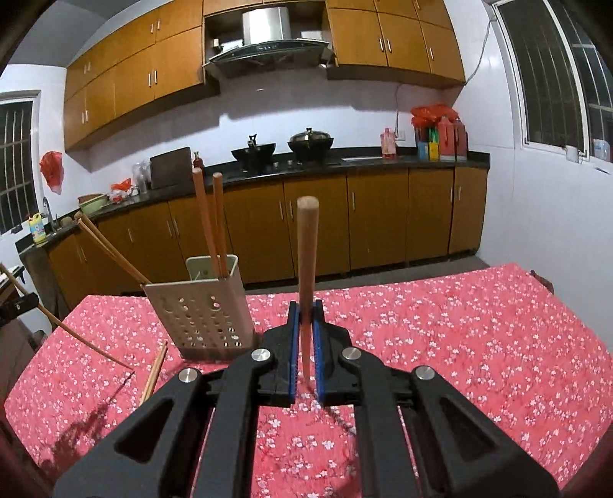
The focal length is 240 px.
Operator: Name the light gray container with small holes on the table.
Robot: A plastic basket
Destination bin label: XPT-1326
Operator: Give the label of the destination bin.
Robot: XPT-1326
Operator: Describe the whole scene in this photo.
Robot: A kitchen has brown cabinets above and below a dark countertop that holds pots, bottles and other items. In front is a table with a pink and white speckled covering, where a light gray basket holds several wooden sticks. A black gripper reaches in from the bottom with an upright wooden stick between its fingers.
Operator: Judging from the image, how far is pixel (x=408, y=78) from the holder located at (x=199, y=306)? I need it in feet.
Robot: 6.9 feet
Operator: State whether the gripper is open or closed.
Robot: Closed on a wooden stick
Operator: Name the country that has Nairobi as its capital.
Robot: Nairobi is the capital of Kenya.
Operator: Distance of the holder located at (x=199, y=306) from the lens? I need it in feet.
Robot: 0.9 feet
